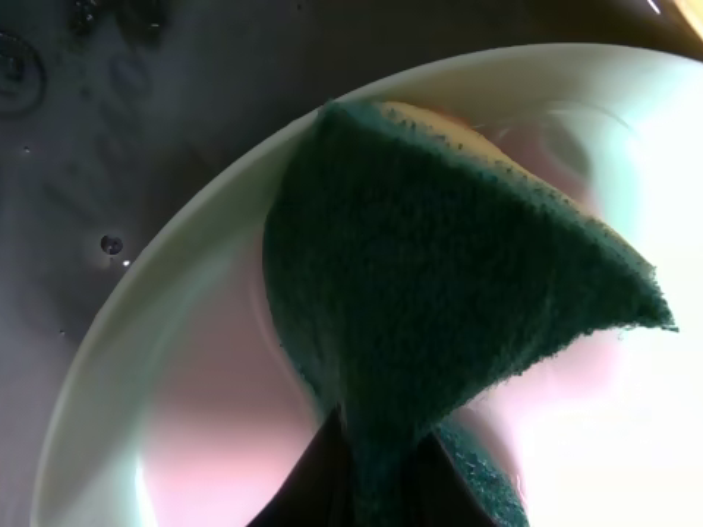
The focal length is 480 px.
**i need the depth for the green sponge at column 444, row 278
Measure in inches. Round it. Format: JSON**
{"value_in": 3}

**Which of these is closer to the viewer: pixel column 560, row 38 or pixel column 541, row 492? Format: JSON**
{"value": "pixel column 560, row 38"}

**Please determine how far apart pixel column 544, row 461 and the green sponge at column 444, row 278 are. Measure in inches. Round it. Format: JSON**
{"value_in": 3}

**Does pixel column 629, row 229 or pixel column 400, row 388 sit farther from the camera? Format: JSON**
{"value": "pixel column 629, row 229"}

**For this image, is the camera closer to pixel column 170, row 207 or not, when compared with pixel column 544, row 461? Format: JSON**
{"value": true}

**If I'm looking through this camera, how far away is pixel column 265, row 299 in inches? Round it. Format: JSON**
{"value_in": 4}

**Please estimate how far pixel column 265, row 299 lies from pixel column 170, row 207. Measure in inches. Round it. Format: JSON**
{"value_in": 1}

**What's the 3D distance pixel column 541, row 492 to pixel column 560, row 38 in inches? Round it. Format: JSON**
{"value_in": 4}

